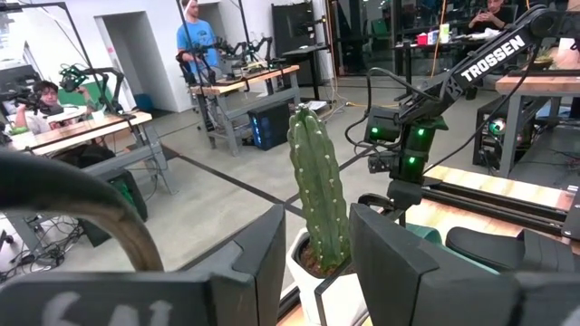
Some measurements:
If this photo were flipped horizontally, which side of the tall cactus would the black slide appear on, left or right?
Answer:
Left.
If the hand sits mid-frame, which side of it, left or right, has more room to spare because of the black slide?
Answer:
Left.
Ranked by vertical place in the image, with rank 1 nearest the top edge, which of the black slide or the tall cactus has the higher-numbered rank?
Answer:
The black slide.
